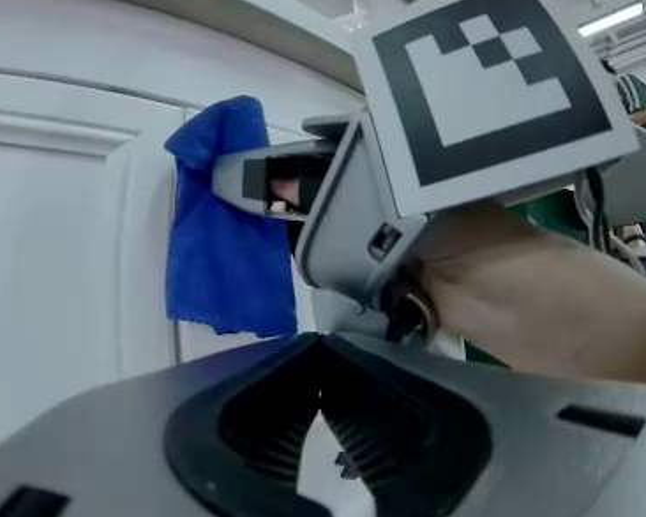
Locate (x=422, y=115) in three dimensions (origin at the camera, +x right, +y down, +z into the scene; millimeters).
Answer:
(32, -44, 72)

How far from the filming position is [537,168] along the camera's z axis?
61 millimetres

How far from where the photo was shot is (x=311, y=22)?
0.694ft

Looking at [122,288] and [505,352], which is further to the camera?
[122,288]

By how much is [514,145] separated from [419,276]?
0.066 meters

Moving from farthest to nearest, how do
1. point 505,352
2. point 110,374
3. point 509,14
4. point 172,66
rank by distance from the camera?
point 172,66, point 110,374, point 505,352, point 509,14

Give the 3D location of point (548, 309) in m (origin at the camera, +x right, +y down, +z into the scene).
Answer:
(0.094, 0.025, 0.094)

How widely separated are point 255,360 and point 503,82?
107 mm

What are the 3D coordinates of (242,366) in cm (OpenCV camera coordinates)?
(-2.0, 2.8, 6.6)

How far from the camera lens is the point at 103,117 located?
0.132 meters

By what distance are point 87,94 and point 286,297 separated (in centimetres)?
19.7

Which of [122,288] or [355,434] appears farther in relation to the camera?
[122,288]

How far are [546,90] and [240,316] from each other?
0.576ft

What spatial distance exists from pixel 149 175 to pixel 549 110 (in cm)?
21.0

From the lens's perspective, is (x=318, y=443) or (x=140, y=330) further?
(x=318, y=443)

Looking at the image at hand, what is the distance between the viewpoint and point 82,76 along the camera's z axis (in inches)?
4.70

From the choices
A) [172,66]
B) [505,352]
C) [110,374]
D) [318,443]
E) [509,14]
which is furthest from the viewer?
[318,443]

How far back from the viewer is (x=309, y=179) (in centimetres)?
11.4

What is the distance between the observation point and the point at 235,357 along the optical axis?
0.071 meters

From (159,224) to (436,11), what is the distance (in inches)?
7.42

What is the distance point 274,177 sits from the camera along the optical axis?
122mm

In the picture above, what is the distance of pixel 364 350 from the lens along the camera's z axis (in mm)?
77

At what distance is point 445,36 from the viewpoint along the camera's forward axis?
0.209ft
